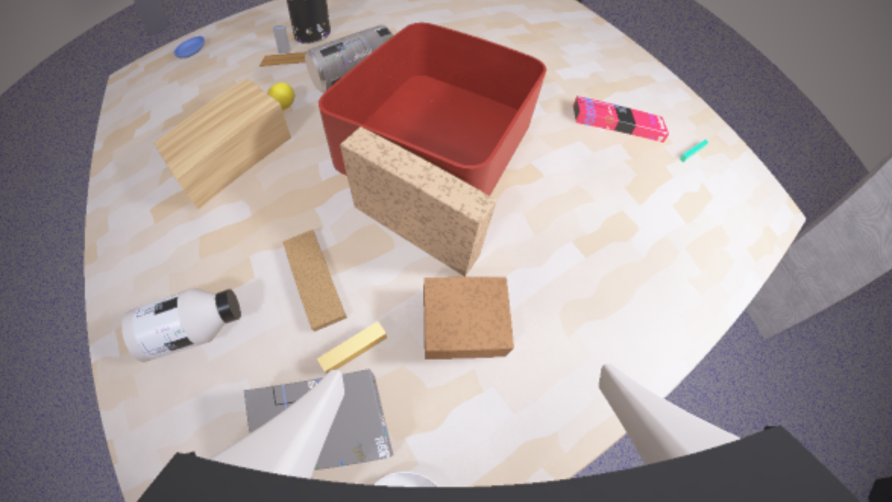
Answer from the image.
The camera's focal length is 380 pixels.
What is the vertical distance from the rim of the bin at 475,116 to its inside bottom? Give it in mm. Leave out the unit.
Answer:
88
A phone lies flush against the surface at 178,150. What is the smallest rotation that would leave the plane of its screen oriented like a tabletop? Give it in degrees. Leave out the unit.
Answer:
0
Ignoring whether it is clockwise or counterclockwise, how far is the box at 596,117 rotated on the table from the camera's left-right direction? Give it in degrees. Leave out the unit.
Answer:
5
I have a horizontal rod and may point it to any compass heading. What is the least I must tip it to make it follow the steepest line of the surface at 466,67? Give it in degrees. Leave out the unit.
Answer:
90
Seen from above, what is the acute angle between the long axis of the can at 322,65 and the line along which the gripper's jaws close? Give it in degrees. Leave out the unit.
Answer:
35
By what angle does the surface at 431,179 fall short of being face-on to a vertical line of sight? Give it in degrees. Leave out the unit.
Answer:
0
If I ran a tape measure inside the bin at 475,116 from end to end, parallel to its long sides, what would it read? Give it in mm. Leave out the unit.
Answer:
205
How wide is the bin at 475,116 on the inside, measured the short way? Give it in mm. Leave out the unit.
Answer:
182
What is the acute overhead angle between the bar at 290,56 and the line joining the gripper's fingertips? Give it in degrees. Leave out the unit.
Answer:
0
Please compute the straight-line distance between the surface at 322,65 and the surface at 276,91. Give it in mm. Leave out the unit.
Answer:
69
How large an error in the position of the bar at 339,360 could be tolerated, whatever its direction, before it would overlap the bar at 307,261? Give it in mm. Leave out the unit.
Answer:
24
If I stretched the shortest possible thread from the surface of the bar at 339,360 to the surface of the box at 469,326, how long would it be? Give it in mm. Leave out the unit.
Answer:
33
